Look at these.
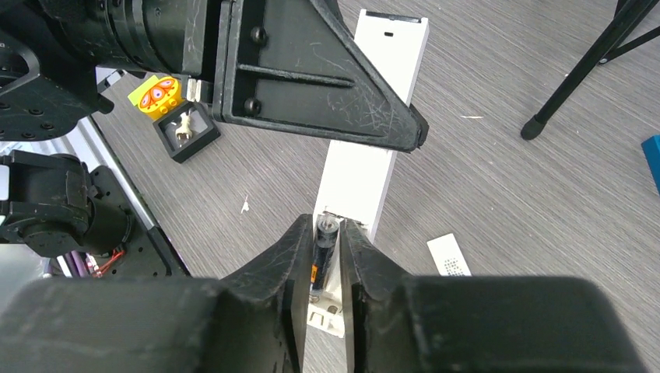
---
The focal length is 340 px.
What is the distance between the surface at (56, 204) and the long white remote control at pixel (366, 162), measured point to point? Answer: About 31.6cm.
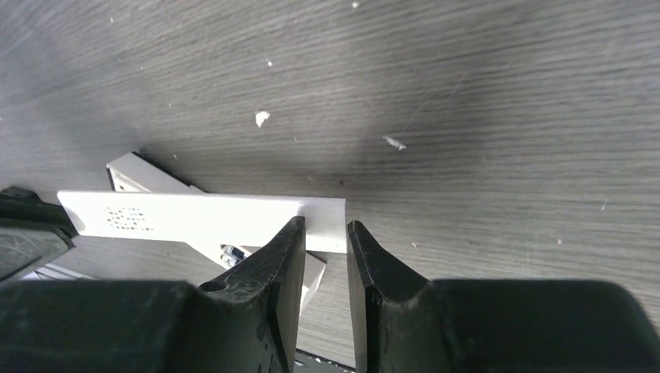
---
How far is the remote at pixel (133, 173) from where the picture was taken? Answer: About 20.8cm.
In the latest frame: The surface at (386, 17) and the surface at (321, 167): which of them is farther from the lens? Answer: The surface at (321, 167).
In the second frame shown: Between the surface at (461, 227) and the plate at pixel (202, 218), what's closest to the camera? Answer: The surface at (461, 227).
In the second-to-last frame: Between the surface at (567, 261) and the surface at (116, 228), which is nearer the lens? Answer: The surface at (567, 261).
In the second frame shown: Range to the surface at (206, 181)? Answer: About 20.7cm.
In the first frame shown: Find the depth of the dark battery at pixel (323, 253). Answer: About 15.1cm.
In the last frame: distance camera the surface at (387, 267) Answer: About 8.9cm.
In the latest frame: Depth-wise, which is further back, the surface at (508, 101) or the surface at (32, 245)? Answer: The surface at (32, 245).
